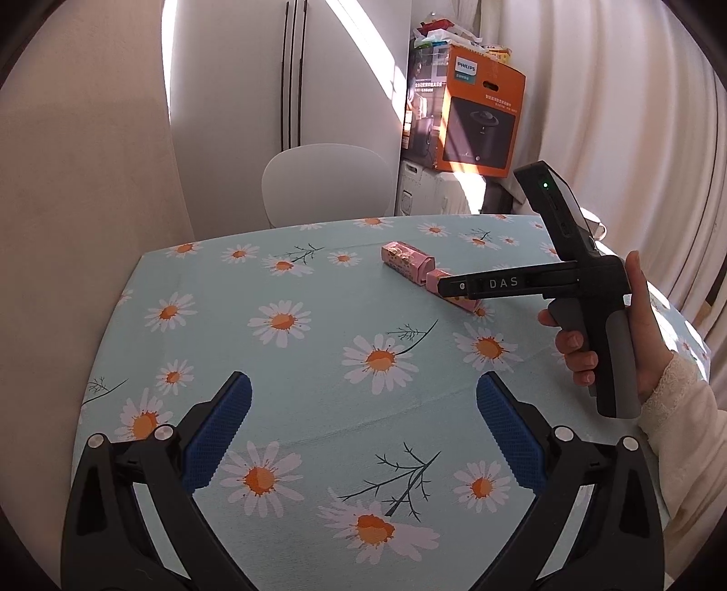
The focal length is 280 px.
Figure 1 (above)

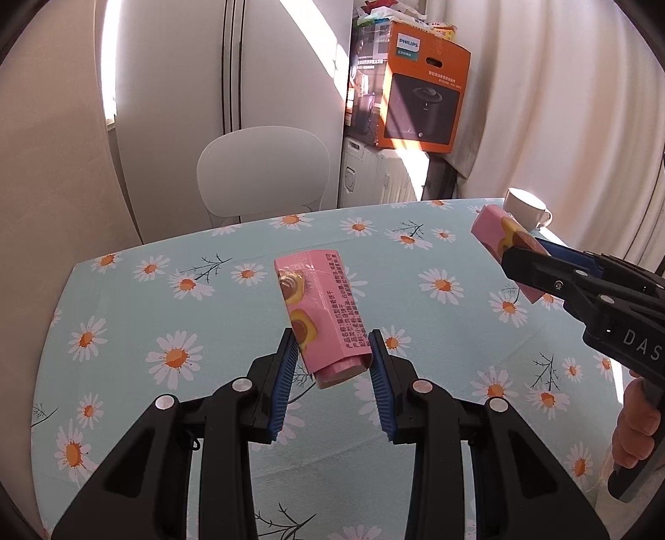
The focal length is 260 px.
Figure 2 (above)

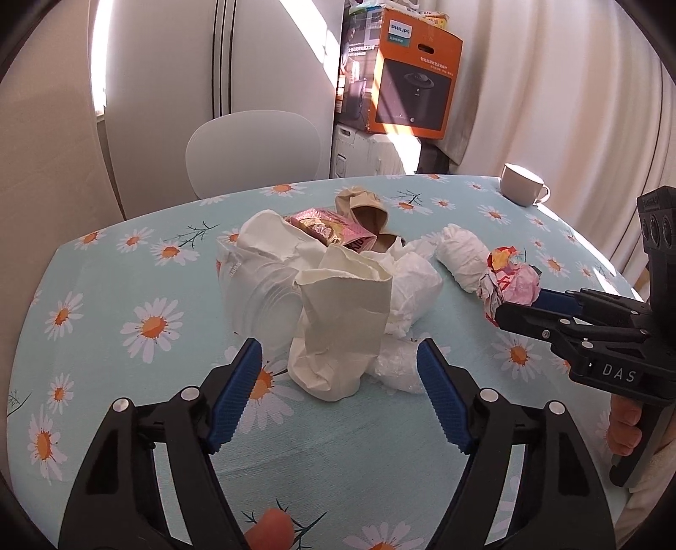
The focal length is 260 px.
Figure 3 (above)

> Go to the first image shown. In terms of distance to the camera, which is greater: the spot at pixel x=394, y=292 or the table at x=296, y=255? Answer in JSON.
{"result": "table at x=296, y=255"}
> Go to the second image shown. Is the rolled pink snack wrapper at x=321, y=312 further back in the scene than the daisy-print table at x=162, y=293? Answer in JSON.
{"result": false}
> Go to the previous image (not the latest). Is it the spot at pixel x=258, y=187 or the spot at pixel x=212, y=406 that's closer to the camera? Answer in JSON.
{"result": "spot at pixel x=212, y=406"}
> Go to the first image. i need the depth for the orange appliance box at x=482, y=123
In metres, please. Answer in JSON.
{"result_m": 0.893}
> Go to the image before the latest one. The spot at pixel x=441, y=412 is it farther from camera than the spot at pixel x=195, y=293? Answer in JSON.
{"result": false}
